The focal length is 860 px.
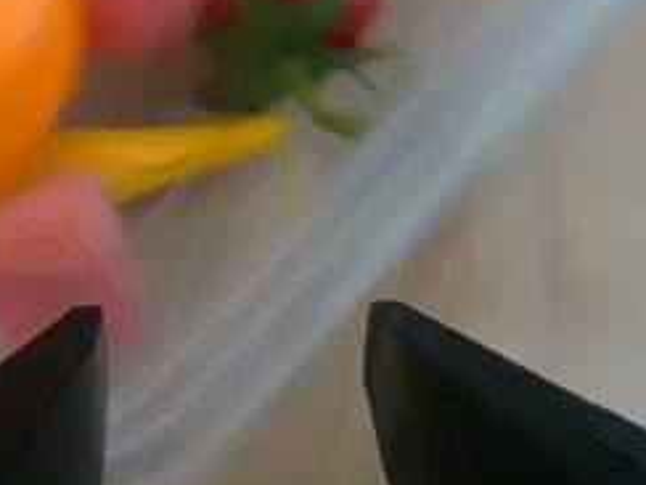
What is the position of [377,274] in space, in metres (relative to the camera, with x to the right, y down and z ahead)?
(0.010, 0.006, 0.177)

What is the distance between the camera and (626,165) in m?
0.207

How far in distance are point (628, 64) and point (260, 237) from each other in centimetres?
10.3

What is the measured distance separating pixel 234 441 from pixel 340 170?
5.9 centimetres

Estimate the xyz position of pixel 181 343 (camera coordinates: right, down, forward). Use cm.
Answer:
(-2.7, 1.9, 15.8)

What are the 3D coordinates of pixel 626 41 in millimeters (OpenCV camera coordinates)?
(70, -48, 219)

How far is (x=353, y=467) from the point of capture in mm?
163

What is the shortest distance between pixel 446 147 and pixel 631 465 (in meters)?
0.126

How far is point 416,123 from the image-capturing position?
191 millimetres

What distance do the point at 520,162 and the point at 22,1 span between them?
0.119 metres

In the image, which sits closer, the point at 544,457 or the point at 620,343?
the point at 544,457

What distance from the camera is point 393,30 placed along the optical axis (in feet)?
0.644

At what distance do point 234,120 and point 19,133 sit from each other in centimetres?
5.6

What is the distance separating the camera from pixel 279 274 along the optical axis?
0.555 ft

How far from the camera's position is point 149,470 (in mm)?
150

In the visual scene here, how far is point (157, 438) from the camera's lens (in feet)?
0.497

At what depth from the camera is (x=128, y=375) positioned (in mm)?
153

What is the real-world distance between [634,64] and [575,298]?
63 millimetres

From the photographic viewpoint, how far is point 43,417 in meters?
0.072

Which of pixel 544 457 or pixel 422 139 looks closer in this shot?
pixel 544 457
